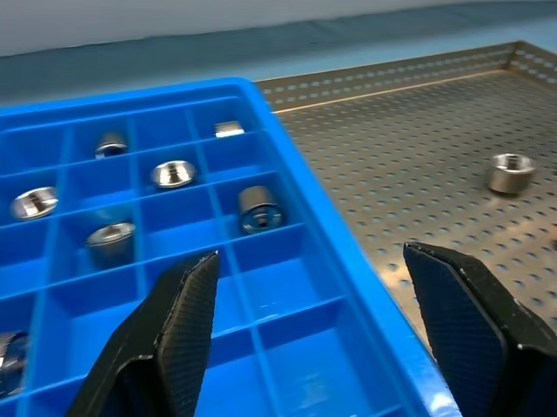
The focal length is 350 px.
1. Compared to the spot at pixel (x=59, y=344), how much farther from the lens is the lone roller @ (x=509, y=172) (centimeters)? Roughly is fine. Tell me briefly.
Roughly 12 centimetres.
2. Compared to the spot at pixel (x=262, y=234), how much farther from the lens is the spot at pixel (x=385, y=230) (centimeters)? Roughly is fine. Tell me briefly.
Roughly 6 centimetres.
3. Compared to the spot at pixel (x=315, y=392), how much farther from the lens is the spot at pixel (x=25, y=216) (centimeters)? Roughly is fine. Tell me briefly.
Roughly 6 centimetres.
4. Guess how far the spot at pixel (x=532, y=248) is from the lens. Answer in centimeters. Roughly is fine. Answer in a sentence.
It's 26 centimetres away.
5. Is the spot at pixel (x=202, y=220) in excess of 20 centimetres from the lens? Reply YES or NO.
YES
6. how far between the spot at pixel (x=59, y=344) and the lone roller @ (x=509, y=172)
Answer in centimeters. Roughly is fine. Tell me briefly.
Just about 36 centimetres.
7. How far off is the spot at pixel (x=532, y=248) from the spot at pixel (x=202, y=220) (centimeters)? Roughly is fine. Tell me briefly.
26 centimetres or so.
